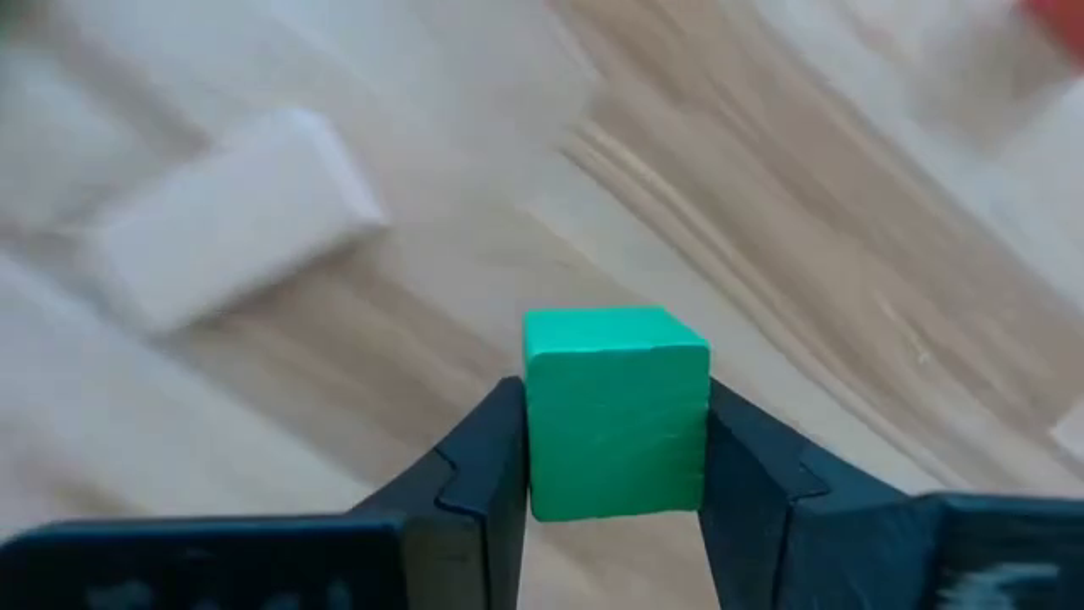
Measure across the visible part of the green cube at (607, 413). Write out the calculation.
Actual span ≈ 2.9 cm
Edge pixels: (528, 416), (707, 410)
Span in the image = sqrt((707 - 528)^2 + (416 - 410)^2) = 179 px
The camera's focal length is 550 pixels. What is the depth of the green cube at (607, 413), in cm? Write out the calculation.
Depth = focal length * actual span / span in the image = 550 * 2.9 / 179 = 8.9 cm
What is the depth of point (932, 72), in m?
0.155
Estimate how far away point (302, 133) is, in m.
0.145
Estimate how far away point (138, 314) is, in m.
0.150
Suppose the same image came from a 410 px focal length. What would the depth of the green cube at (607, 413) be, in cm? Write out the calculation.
Depth = focal length * actual span / span in the image = 410 * 2.9 / 179 = 6.6 cm
